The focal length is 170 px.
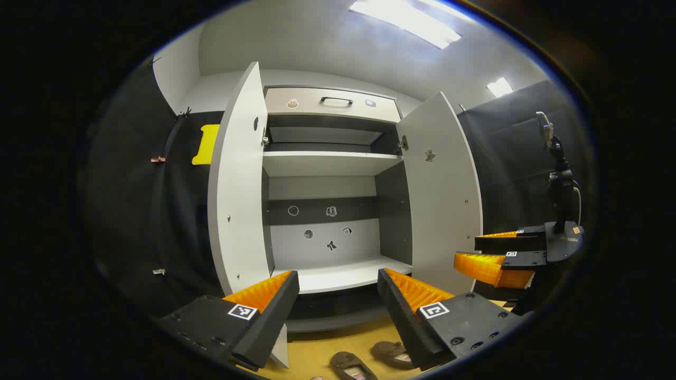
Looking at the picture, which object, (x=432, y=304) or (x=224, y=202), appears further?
(x=224, y=202)

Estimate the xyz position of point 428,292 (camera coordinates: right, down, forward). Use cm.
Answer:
(6.5, 8.0, 8.8)

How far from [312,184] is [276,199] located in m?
0.18

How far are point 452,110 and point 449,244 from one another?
1.321 ft

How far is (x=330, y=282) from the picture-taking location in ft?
1.51

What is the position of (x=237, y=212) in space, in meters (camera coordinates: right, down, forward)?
(-0.165, 0.037, 0.244)

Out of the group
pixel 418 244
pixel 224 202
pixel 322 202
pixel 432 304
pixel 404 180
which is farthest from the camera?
pixel 322 202

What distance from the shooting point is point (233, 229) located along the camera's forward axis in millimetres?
217

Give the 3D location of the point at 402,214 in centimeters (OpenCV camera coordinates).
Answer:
(24.1, 8.7, 59.3)

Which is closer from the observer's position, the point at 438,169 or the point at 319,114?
the point at 438,169

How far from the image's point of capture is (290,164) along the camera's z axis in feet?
1.84

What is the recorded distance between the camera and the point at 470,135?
831mm

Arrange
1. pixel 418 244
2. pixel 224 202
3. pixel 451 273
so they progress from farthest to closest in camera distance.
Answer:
1. pixel 418 244
2. pixel 451 273
3. pixel 224 202

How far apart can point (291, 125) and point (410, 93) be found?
2.47 metres

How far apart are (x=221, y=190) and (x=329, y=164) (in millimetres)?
446

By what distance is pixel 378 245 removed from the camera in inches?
29.98

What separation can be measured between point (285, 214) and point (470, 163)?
0.68 metres

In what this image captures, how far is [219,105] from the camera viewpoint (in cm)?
85.3

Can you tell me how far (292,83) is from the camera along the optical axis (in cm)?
154.8

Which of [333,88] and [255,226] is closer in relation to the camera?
[255,226]

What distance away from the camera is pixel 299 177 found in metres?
0.73

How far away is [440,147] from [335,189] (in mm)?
486

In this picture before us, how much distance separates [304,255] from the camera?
681 millimetres
